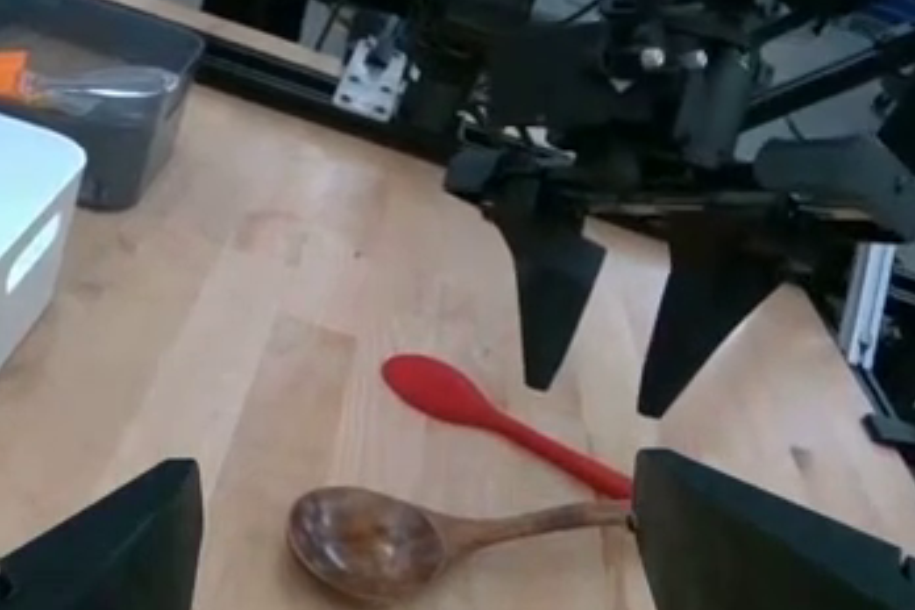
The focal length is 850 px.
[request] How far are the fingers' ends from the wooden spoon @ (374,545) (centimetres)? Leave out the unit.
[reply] 24.1
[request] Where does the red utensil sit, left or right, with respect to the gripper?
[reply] right
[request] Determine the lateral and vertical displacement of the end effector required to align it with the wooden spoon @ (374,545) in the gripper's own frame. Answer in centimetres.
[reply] right 0.6, then down 14.1
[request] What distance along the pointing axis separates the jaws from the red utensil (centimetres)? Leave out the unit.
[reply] 33.7
